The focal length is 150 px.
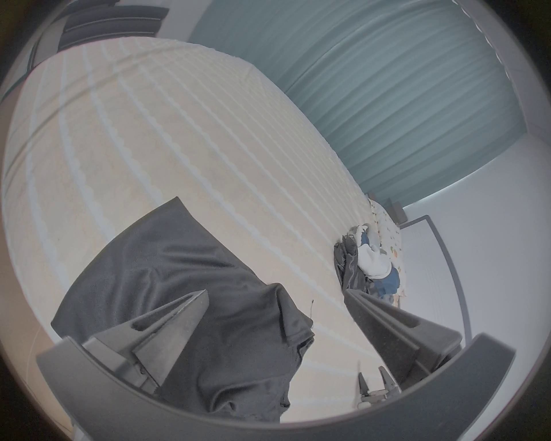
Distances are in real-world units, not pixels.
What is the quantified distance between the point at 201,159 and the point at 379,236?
1034 mm

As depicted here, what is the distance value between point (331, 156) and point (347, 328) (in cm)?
94.5

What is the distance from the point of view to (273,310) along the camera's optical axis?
0.199 meters

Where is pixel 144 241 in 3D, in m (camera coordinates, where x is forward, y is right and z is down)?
(0.133, -0.147, 0.023)

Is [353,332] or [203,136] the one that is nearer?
[203,136]

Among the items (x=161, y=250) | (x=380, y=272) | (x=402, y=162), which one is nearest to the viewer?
(x=161, y=250)

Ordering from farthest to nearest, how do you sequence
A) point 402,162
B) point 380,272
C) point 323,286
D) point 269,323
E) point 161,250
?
1. point 402,162
2. point 380,272
3. point 323,286
4. point 269,323
5. point 161,250

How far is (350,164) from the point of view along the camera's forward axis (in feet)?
4.489

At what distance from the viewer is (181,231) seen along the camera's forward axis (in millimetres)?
168

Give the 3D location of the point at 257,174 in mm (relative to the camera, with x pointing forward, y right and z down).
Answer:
(325, -40, -104)

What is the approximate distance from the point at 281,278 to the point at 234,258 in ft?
0.326

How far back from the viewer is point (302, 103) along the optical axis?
3.899ft

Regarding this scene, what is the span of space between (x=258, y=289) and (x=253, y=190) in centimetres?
18.6

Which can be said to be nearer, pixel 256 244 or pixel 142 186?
pixel 142 186

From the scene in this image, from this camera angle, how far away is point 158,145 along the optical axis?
191 millimetres

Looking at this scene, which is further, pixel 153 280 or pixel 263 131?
pixel 263 131

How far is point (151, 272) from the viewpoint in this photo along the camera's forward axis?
0.410 feet

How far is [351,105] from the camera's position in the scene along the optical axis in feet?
3.401

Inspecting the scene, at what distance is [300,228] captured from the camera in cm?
34.8

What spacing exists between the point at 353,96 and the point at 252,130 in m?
1.273

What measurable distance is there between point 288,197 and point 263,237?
0.466 ft

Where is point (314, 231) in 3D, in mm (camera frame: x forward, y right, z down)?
(384, 104, 30)

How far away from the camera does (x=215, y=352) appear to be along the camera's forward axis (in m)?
0.127
